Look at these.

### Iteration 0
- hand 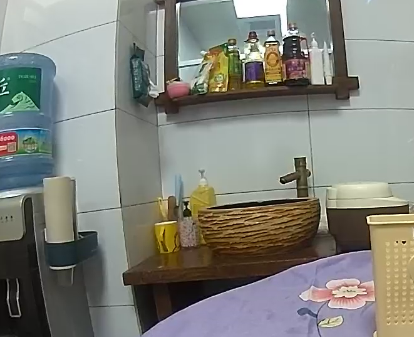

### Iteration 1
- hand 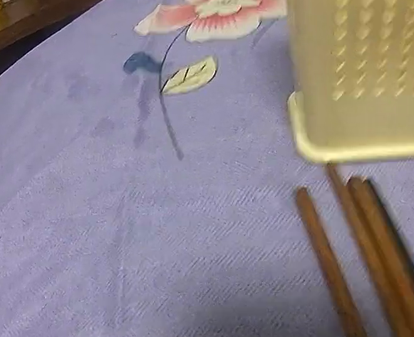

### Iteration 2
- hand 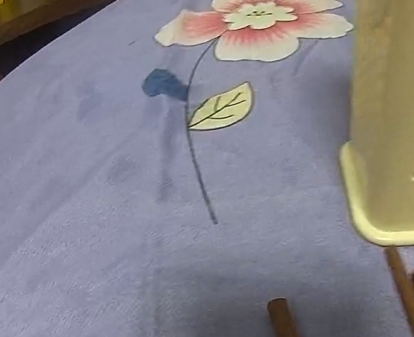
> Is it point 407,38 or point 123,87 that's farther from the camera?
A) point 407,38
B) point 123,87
B
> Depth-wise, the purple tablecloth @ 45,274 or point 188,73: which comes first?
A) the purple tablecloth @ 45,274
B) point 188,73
A
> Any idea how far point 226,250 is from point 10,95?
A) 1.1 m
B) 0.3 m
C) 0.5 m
B
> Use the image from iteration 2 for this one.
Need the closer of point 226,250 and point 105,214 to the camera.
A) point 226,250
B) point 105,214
A
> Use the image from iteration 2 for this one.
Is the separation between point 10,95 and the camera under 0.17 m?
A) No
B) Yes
A
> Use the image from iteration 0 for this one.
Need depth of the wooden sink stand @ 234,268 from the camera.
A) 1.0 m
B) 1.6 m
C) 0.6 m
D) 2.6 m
A
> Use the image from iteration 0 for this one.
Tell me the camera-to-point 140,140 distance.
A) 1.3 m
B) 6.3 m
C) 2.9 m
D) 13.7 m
A
